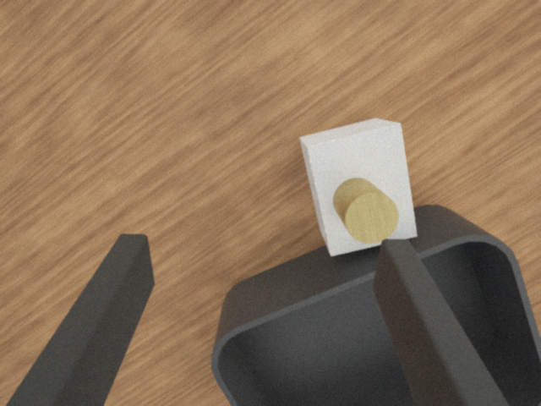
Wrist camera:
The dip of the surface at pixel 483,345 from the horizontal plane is 1°.
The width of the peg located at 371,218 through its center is 3.5 cm.
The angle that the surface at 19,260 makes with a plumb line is 90°.
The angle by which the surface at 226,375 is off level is 90°.
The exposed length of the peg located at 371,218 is 4.5 cm.
